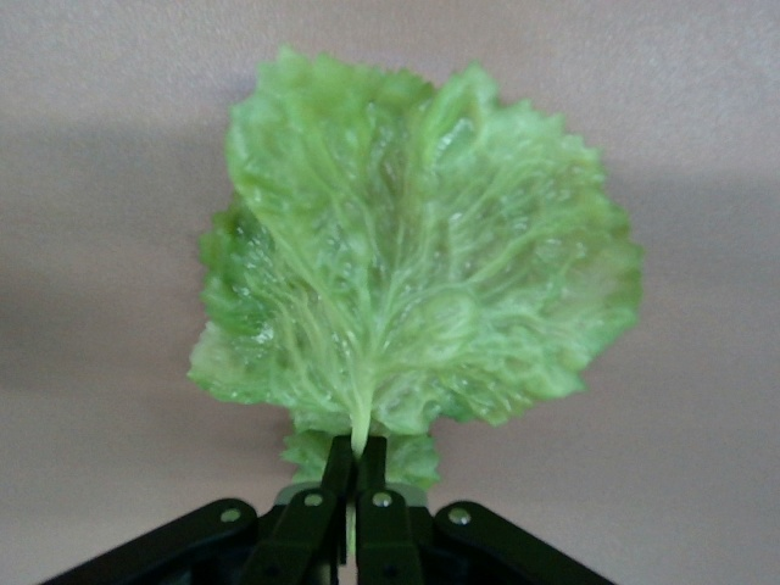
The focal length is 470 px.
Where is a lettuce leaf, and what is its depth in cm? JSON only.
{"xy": [421, 256], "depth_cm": 12.7}
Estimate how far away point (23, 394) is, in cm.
15.9
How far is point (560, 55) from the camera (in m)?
0.123
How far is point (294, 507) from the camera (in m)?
0.114
